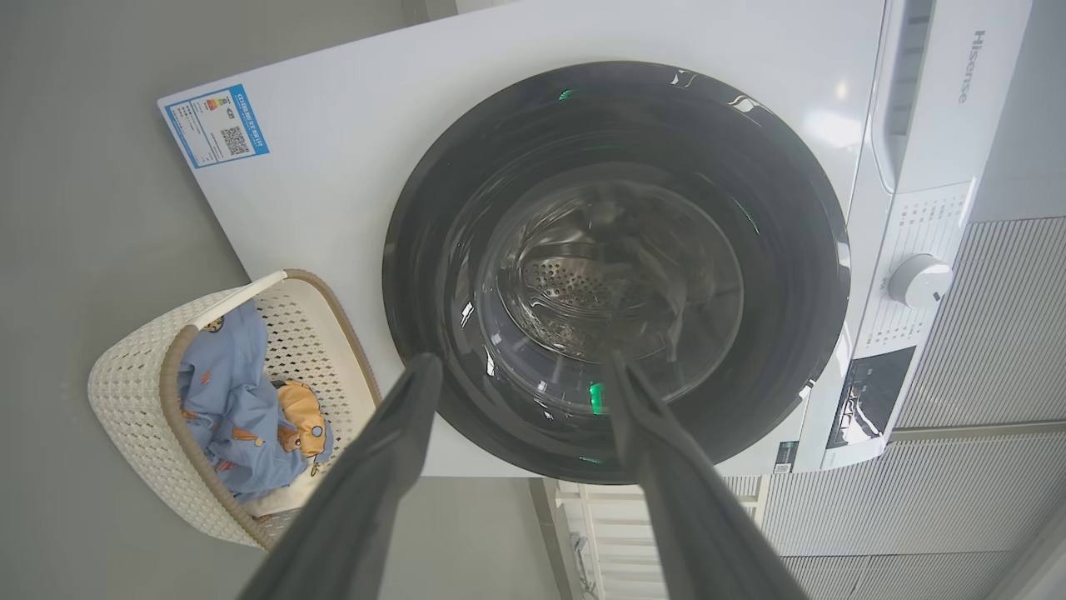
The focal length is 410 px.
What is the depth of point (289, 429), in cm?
46.7
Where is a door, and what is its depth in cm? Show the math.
Position in the image: (434, 249)
Edges: (389, 324), (839, 218)
Span in the image = √((839 − 389)² + (324 − 218)²) = 462 px
Real span ≈ 44.8 cm
Depth = focal length × real span ÷ span in the image = 410 × 44.8 ÷ 462 = 39.8 cm
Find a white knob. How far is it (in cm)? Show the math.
Position in the image: (915, 281)
Edges: (907, 306), (932, 255)
Span in the image = √((932 − 907)² + (306 − 255)²) = 57 px
Real span ≈ 5.5 cm
Depth = focal length × real span ÷ span in the image = 410 × 5.5 ÷ 57 = 39.6 cm
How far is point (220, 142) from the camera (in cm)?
41.2
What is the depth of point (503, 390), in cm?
49.9
